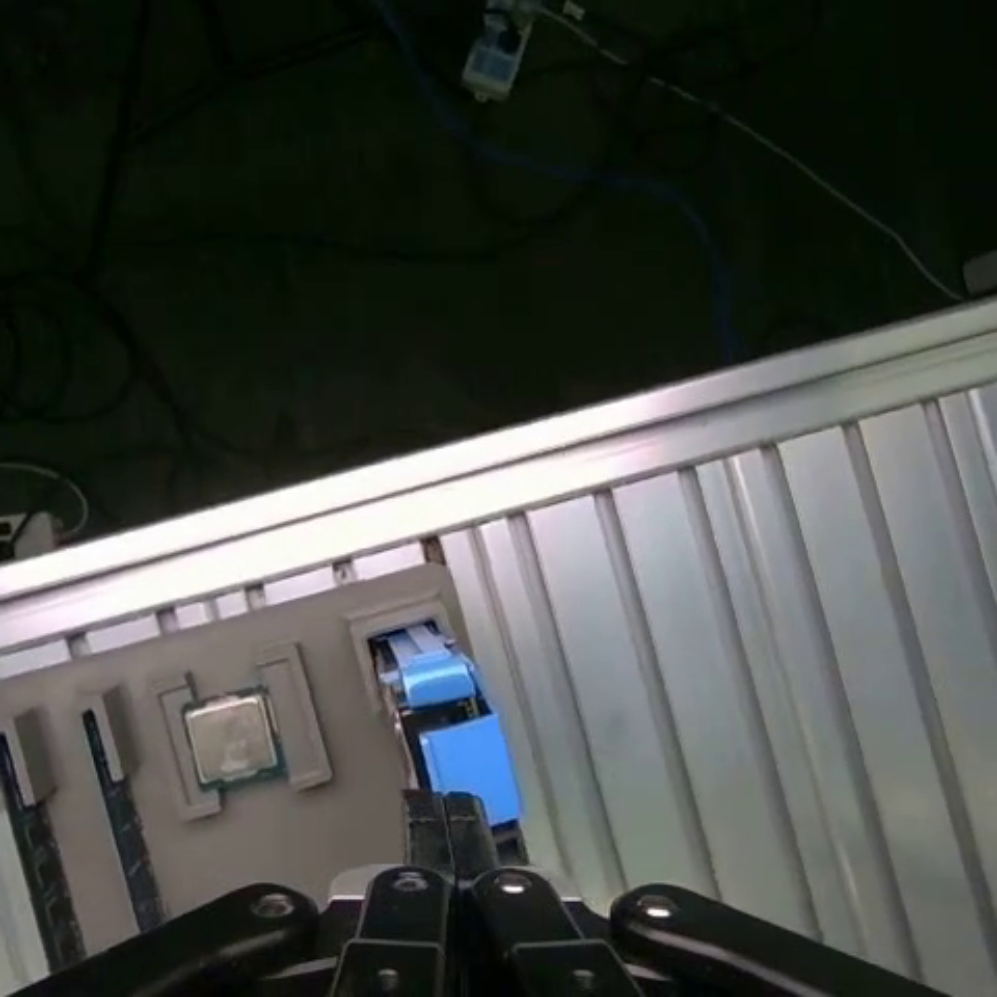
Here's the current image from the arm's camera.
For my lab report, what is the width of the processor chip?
Approximately 34mm.
